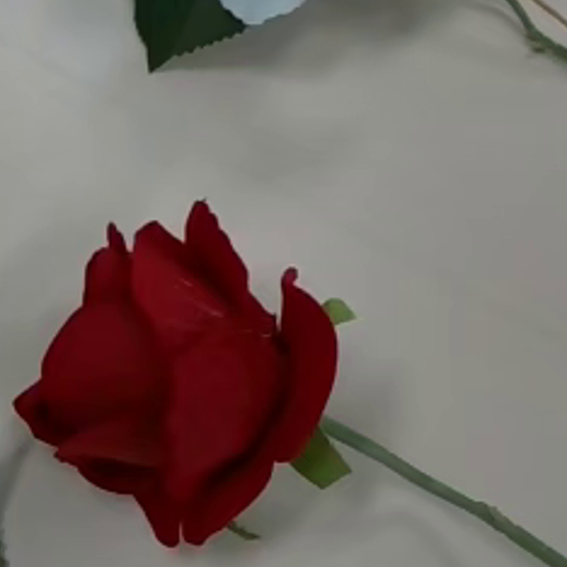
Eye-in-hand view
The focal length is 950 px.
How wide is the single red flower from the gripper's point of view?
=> 2.8 in
